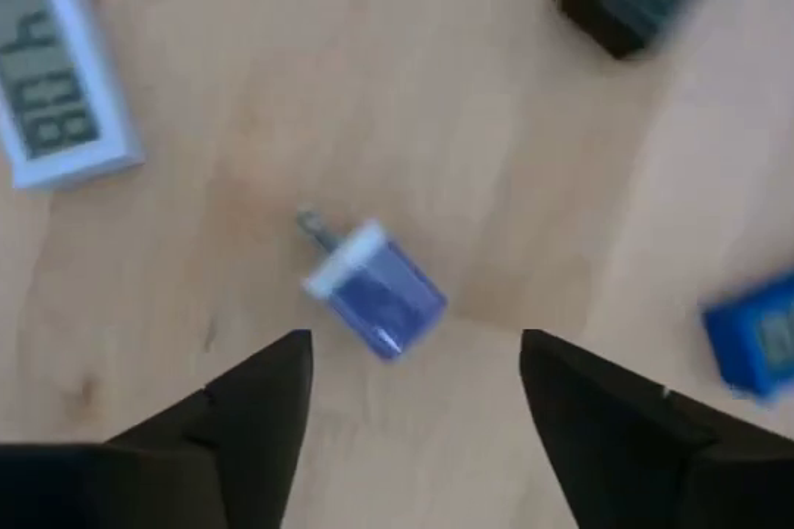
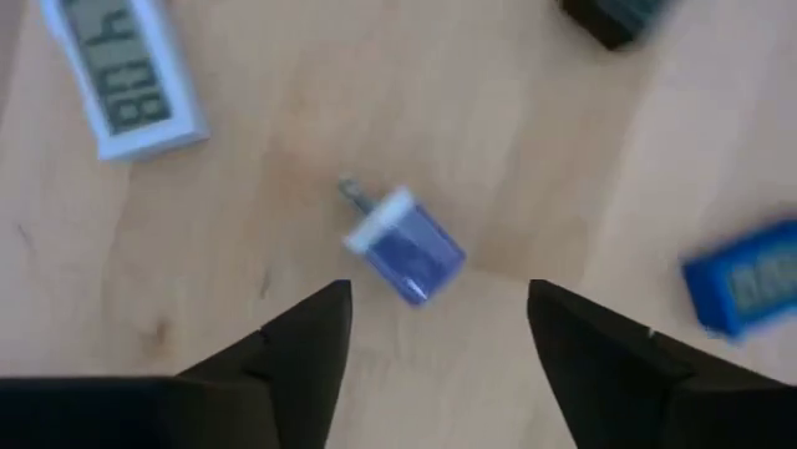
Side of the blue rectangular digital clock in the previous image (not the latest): right.
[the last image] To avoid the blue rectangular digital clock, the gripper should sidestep left.
